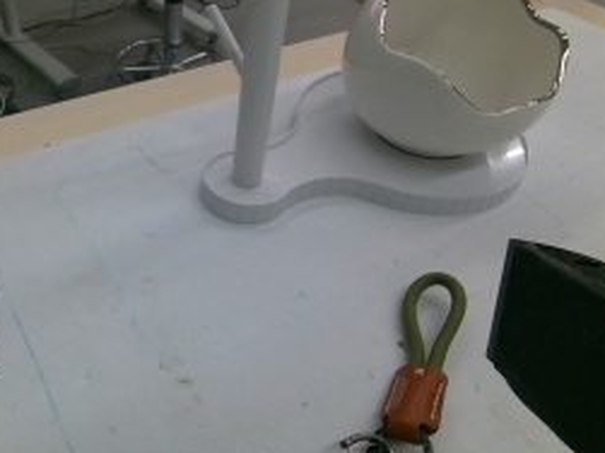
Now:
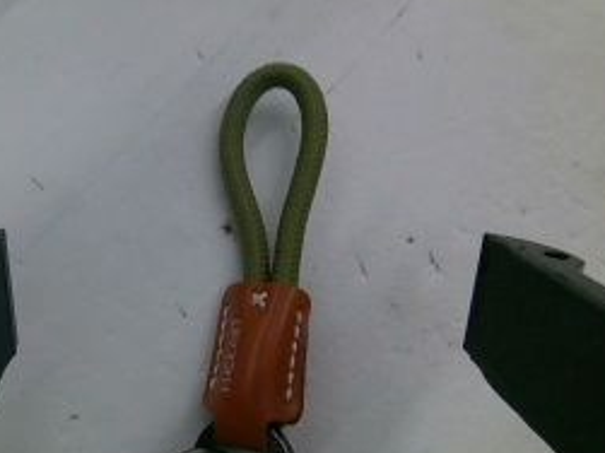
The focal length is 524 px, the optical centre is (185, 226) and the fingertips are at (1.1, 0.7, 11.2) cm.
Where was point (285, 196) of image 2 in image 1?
[436, 335]
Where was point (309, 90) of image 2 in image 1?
[458, 287]
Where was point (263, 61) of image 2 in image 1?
[433, 270]
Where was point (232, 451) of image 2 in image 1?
[391, 448]
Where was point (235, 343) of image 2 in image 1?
[404, 388]
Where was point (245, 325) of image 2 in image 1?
[411, 382]
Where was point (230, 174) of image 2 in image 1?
[407, 317]
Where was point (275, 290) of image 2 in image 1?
[429, 369]
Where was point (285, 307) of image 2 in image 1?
[434, 377]
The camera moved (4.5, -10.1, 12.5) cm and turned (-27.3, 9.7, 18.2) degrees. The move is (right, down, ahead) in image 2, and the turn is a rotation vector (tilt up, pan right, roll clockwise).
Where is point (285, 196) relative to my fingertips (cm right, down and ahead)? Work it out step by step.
In image 1: (436, 335)
Lens distortion: small
With the camera's turn undone = (436, 335) rotated by (27.3, -9.7, -18.2) degrees = (324, 15)
Shift in y = 15 - 196 = -181 px
Pixels from centre = 15 - 226 = -211 px
Depth = (focal length * move down - pixels from centre * move ahead) / shift = (524 * (-10.1) - (-211) * 12.5) / (-181) = (-5292.4 - (-2637.5)) / (-181) = -2654.9 / (-181) = 14.7 cm
Right of the camera = (x - centre x) * depth / focal length = (285 - 185) * 14.7 / 524 = 2.8 cm
Down from the camera = (y - centre y) * depth / focal length = (196 - 226) * 14.7 / 524 = -0.8 cm
From the fingertips = (right, down, depth) - fingertips = (2.8, -0.8, 14.7) - (1.1, 0.7, 11.2) = (1.7, -1.5, 3.5) cm
Would closing now pinch that exact spot? no
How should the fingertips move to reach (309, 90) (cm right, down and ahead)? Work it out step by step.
In image 1: (458, 287)
Lens distortion: small
With the camera's turn undone = (458, 287) rotated by (27.3, -9.7, -18.2) degrees = (338, -43)
Shift in y = -43 - 90 = -133 px
Pixels from centre = -43 - 226 = -269 px
Depth = (focal length * move down - pixels from centre * move ahead) / shift = (524 * (-10.1) - (-269) * 12.5) / (-133) = (-5292.4 - (-3362.5)) / (-133) = -1929.9 / (-133) = 14.5 cm
Right of the camera = (x - centre x) * depth / focal length = (309 - 185) * 14.5 / 524 = 3.4 cm
Down from the camera = (y - centre y) * depth / focal length = (90 - 226) * 14.5 / 524 = -3.8 cm
From the fingertips = (right, down, depth) - fingertips = (3.4, -3.8, 14.5) - (1.1, 0.7, 11.2) = (2.3, -4.5, 3.3) cm
Would closing now pinch that exact spot? no
